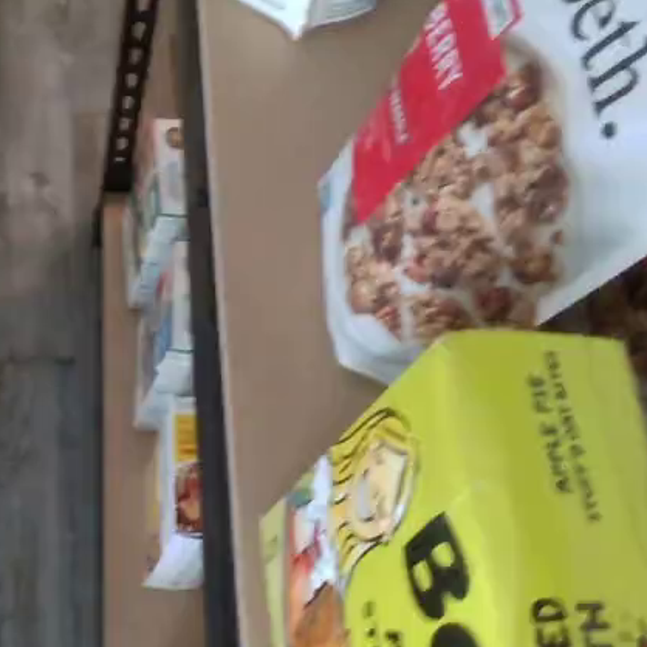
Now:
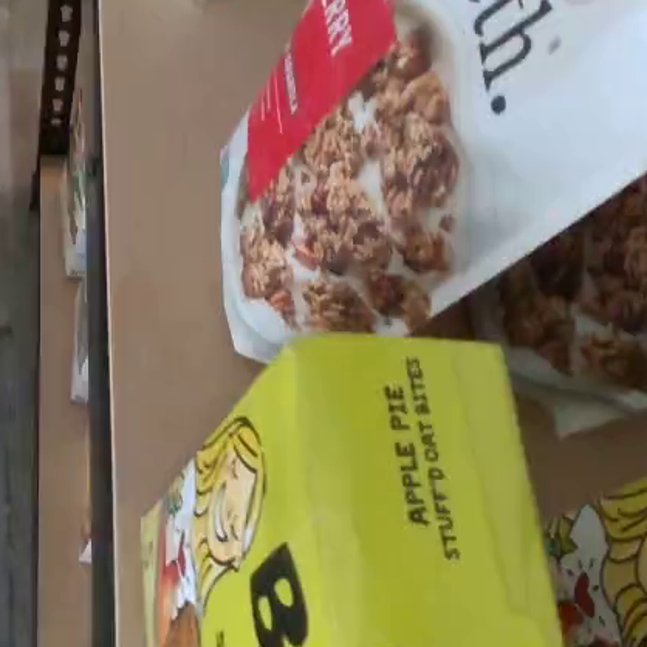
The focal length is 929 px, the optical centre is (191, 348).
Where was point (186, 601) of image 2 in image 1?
[324, 581]
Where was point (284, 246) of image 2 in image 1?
[392, 264]
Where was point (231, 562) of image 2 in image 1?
[379, 538]
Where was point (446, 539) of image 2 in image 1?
[588, 505]
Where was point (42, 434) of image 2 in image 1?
[107, 462]
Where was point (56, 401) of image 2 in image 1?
[119, 430]
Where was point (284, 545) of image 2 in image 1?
[441, 514]
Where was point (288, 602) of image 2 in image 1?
[448, 563]
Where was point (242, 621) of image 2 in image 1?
[394, 587]
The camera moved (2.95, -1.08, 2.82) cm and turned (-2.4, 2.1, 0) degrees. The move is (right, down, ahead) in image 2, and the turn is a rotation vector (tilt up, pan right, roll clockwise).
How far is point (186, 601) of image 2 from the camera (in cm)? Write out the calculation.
Same point in image 1: (324, 581)
Lens distortion: small
Without the rotation = (324, 581) rotated by (2.4, -2.1, 0) degrees = (288, 539)
Disparity in x = 288 - 186 = 102 px
Pixels from centre = 288 - 191 = 97 px
Depth = (focal length × move right - pixels from centre × move ahead) / disparity = (929 × 2.95 - 97 × 2.82) / 102 = (2740.55 - 273.54) / 102 = 2467.01 / 102 = 24.2 cm
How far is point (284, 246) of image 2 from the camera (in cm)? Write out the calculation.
Same point in image 1: (392, 264)
Lens distortion: small
Without the rotation = (392, 264) rotated by (2.4, -2.1, 0) degrees = (357, 225)
Disparity in x = 357 - 284 = 73 px
Pixels from centre = 357 - 191 = 166 px
Depth = (focal length × move right - pixels from centre × move ahead) / disparity = (929 × 2.95 - 166 × 2.82) / 73 = (2740.55 - 468.12) / 73 = 2272.43 / 73 = 31.1 cm
